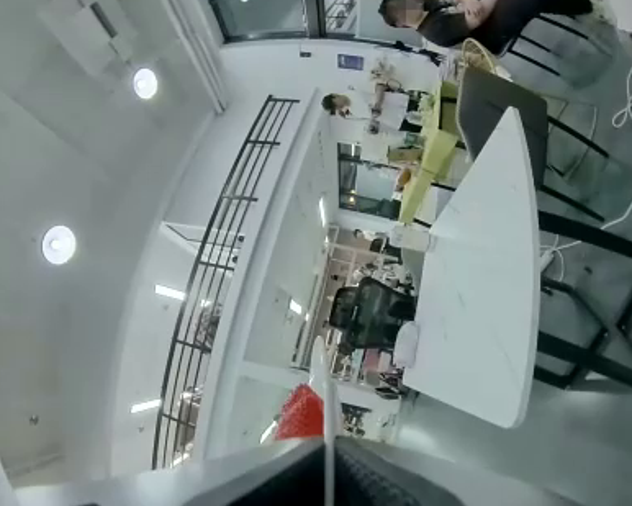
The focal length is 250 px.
depth from camera for point [118, 451]
[feet]
13 ft.
Estimate depth: point [190, 428]. [feet]
11 ft.
Depth to point [374, 400], please. [feet]
9 ft.
How far is point [148, 377] located from the table at [482, 290]? [feet]
24 ft.
